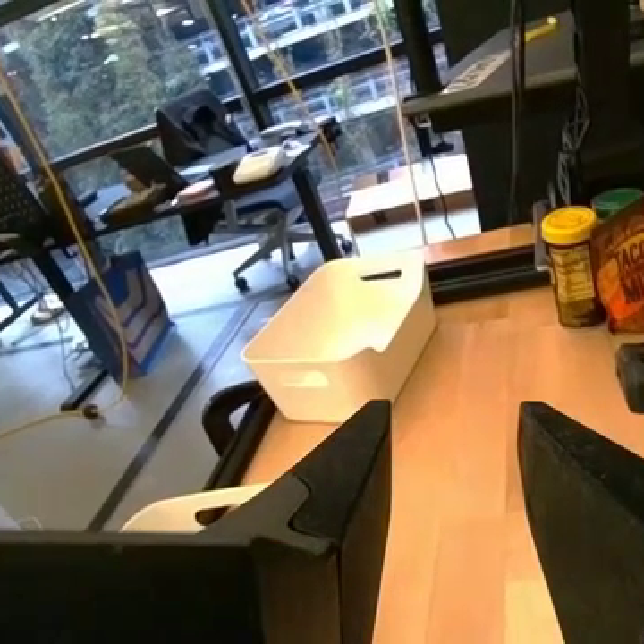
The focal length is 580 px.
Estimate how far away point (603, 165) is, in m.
0.542
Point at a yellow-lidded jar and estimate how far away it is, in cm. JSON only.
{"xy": [569, 222], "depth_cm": 51.0}
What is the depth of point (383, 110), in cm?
329.2
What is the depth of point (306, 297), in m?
0.643
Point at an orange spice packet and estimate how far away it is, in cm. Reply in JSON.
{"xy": [628, 244], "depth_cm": 48.9}
